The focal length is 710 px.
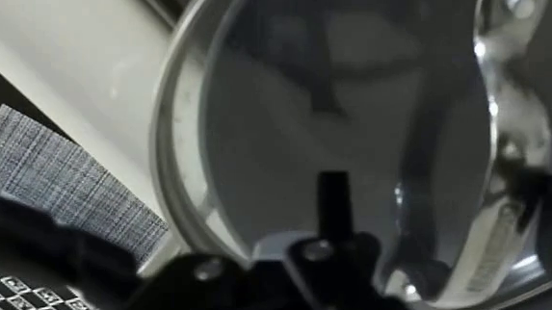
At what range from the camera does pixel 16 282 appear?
0.567m

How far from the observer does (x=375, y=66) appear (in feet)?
0.639

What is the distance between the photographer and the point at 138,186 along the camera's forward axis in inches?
13.98

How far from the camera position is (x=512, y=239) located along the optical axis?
17.2 centimetres

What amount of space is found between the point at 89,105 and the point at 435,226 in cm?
18.9

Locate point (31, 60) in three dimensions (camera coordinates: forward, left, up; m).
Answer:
(0.326, 0.110, 0.043)

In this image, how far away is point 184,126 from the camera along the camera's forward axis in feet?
0.655

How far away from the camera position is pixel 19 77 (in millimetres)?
330

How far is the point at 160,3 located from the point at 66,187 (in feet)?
0.991

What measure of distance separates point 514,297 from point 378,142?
7.4 centimetres

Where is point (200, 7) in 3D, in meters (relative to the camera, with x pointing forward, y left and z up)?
(0.178, 0.019, 0.037)

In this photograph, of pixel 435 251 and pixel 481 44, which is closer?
pixel 481 44

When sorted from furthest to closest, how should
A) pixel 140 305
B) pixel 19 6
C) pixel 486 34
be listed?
pixel 19 6 → pixel 486 34 → pixel 140 305

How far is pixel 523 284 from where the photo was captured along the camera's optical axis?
0.750 ft

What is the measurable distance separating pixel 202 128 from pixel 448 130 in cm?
7.1

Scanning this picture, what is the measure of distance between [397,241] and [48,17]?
191mm

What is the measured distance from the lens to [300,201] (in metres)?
0.223

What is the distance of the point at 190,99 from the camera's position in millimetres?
195

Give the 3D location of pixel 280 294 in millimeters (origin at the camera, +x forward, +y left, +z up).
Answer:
(122, -1, -24)

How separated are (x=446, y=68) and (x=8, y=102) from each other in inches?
16.87

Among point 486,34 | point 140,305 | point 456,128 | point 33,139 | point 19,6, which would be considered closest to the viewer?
point 140,305

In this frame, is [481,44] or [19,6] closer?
[481,44]

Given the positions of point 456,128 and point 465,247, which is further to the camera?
point 456,128
